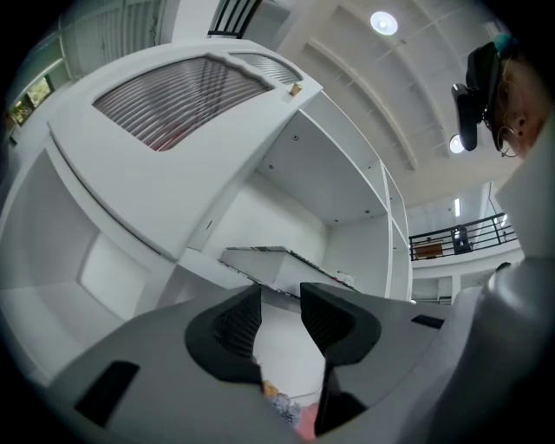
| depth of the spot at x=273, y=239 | 39.1 centimeters |
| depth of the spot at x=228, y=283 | 9.8 centimeters |
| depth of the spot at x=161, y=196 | 7.6 centimeters |
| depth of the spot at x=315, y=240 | 47.3 centimeters |
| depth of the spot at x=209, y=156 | 9.9 centimeters |
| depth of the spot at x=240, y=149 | 11.7 centimeters |
